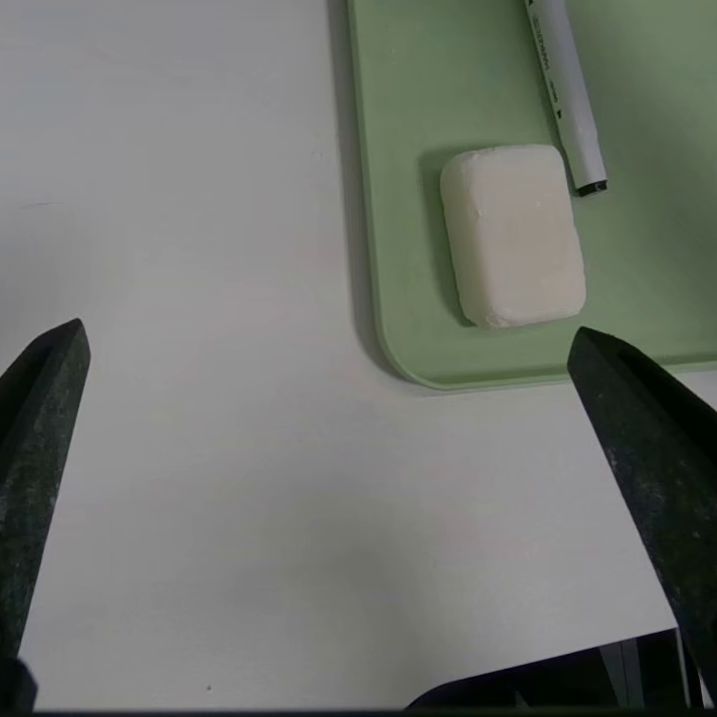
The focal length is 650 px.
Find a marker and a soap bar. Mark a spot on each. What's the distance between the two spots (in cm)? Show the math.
Marker: at (587, 177), depth ≈ 33.5 cm
Soap bar: at (503, 184), depth ≈ 30.4 cm
Difference in the image plane ≈ 5.6 cm
Depth difference = 33.5 - 30.4 = 3.1 cm
Total distance = √(difference in the image plane² + depth difference²) = √(5.6² + 3.1²) = 6.4 cm
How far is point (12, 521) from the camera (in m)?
0.085
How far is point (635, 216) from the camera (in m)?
0.358
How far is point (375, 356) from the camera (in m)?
0.312
